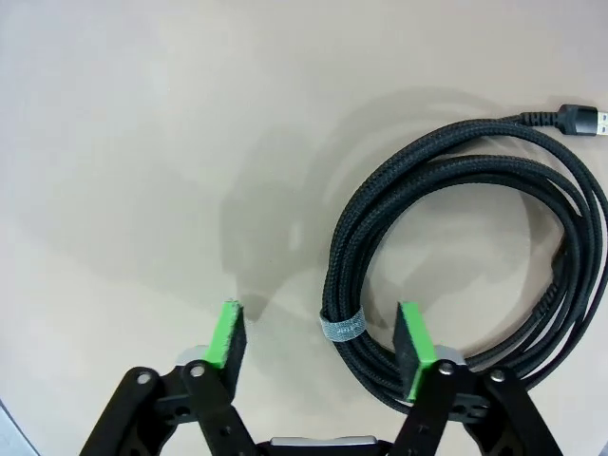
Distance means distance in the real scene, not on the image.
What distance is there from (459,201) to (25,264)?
0.793 feet

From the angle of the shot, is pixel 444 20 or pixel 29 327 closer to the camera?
pixel 444 20

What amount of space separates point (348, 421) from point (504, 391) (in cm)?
11.5

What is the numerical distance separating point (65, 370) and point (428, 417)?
0.23 metres

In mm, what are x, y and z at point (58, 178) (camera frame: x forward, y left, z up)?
(144, 127, 29)

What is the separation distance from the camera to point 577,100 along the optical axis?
11.6 cm

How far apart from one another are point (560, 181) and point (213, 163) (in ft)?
0.48

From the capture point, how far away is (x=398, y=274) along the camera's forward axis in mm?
146

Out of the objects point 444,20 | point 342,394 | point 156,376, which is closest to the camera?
point 156,376

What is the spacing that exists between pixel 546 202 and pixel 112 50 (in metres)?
0.20

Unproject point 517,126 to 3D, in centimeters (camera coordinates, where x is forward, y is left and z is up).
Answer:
(11.2, -8.3, 4.2)

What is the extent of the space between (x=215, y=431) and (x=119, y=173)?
12.0 centimetres

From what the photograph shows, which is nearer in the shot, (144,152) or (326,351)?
(144,152)

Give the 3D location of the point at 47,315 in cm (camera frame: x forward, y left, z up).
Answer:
(17.1, 16.4, -5.2)

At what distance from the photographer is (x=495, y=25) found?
111mm

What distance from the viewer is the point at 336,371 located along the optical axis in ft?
0.54

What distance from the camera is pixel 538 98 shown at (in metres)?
0.12

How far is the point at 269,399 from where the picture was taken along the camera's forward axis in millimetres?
173

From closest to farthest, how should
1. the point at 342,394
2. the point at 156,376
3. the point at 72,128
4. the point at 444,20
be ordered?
the point at 156,376 < the point at 444,20 < the point at 72,128 < the point at 342,394

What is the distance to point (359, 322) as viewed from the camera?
5.51 inches

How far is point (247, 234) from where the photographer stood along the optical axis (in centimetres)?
14.5

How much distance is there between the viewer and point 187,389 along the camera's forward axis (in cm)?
8.9

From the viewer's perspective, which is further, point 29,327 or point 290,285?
point 29,327
